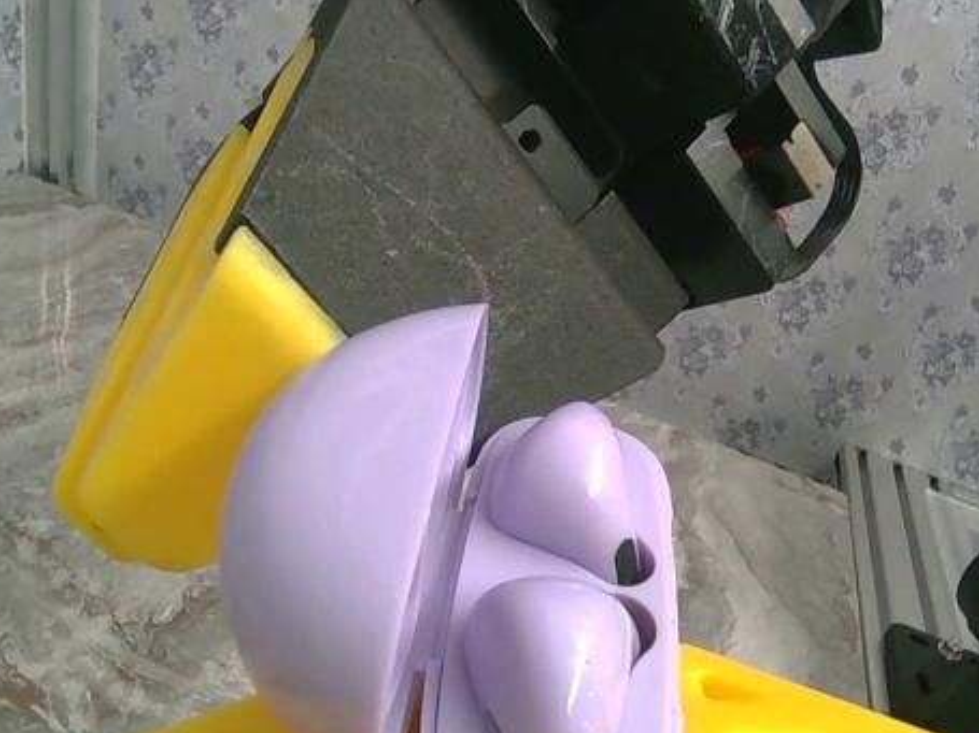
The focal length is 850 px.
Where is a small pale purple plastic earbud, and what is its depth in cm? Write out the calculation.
Position in the image: (551, 648)
Opposite edges: (465, 663), (624, 701)
Apparent size = √((624 − 465)² + (701 − 663)²) = 163 px
Real size ≈ 1.2 cm
Depth = focal length × real size ÷ apparent size = 850 × 1.2 ÷ 163 = 6.3 cm
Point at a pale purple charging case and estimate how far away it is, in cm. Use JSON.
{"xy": [360, 551], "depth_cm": 5.8}
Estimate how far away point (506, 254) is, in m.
0.099
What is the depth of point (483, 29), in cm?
11.0
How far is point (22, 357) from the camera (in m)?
0.490
